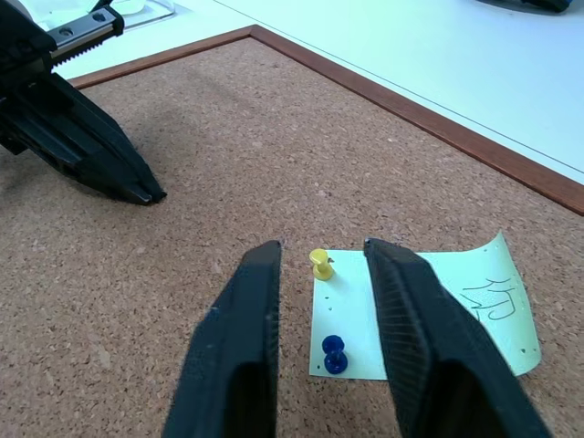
Operator: Tell me by how much the spot at pixel (523, 218) is farther from the camera than the blue pushpin near (335, 354). Answer in a sentence.
Robot: It's 1.6in farther away.
Operator: The spot at pixel (179, 215) closer than 3in to the lens?
Robot: no
Operator: Does the green note near (504, 327) lie beyond 2.4in of the camera?
Robot: yes
Operator: Who's closer to the camera, the spot at pixel (516, 151) or the spot at pixel (127, 295)? Answer in a sentence.
Robot: The spot at pixel (127, 295) is nearer.
Operator: what depth is the yellow pushpin near (319, 263) at
Answer in a sentence.
Robot: The yellow pushpin near (319, 263) sits about 5.1in away.
Operator: How far back from the lens is the spot at pixel (48, 237)? Tell me briefly.
Robot: Approximately 6.3in.
Operator: How far off is the spot at pixel (51, 261) from whoever took this picture? Answer in a sentence.
Robot: The spot at pixel (51, 261) sits about 6.0in away.
Operator: What's the distance from my viewpoint to the spot at pixel (347, 271)? Answer in a sentence.
Robot: I'd estimate 5.5in.
